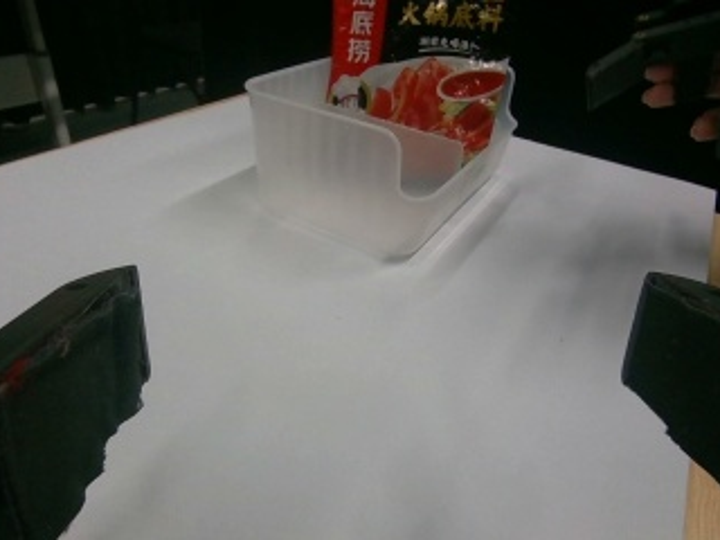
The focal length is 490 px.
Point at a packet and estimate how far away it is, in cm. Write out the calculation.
Location: (421, 52)
Edge pixels: (329, 81), (505, 81)
Size in the image = 505 − 329 = 176 px
Real size ≈ 14.0 cm
Depth = focal length × real size ÷ size in the image = 490 × 14.0 ÷ 176 = 39.0 cm
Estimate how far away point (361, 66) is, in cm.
39.6
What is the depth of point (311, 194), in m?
0.334
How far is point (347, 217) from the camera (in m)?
0.329
